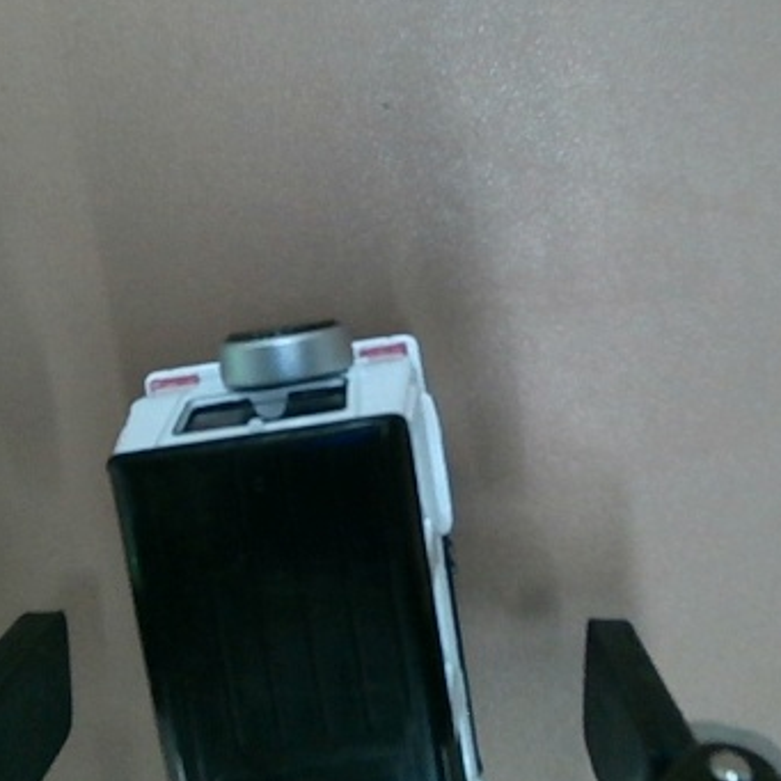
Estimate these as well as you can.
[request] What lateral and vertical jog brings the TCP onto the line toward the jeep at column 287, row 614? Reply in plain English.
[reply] Needs 0.2 inches to the left and 0.9 inches up to point at the jeep at column 287, row 614.
